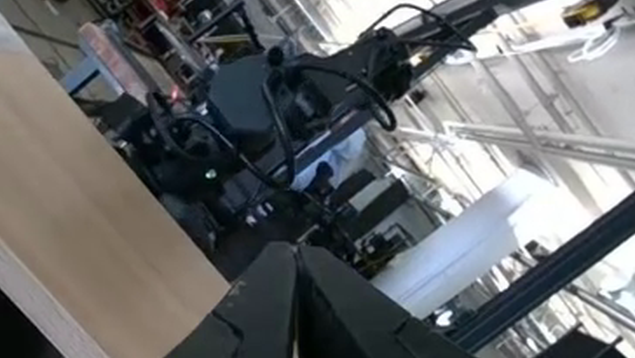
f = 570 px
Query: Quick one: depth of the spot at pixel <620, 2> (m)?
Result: It's about 3.829 m away.
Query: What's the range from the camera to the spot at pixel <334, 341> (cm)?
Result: Roughly 7.7 cm.
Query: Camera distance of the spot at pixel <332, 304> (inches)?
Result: Maybe 3.1 in.
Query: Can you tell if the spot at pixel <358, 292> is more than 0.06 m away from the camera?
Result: yep
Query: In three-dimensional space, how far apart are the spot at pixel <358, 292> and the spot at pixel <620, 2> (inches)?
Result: I get 171.7 in.
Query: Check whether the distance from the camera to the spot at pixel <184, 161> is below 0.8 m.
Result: yep
